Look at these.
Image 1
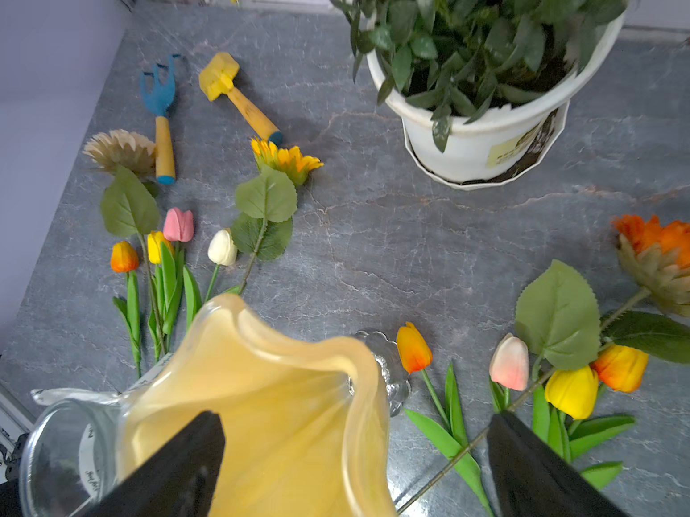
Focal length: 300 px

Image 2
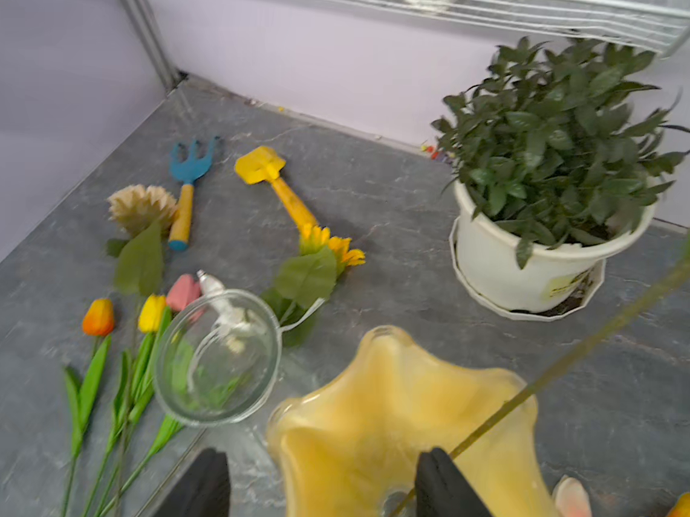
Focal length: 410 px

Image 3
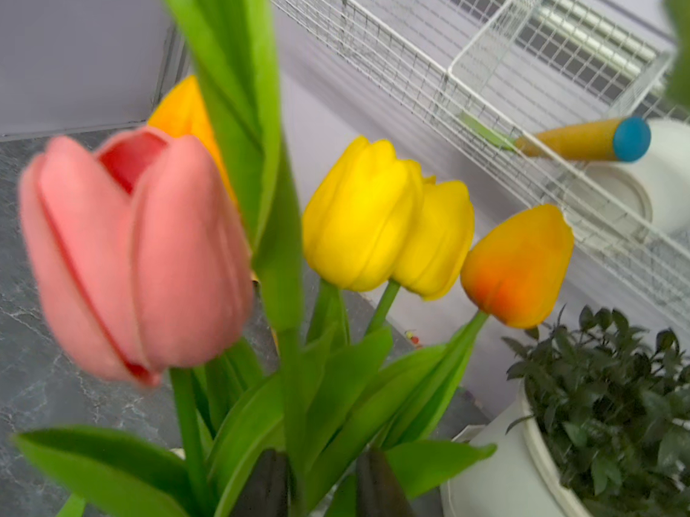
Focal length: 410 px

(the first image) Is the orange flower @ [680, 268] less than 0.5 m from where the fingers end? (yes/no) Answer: Yes
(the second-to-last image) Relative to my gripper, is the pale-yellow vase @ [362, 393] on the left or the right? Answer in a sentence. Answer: The pale-yellow vase @ [362, 393] lies to the gripper's right.
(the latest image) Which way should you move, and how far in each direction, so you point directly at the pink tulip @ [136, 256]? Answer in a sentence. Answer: The horizontal and vertical correction to target the pink tulip @ [136, 256] is 0.027 m left and 0.059 m up.
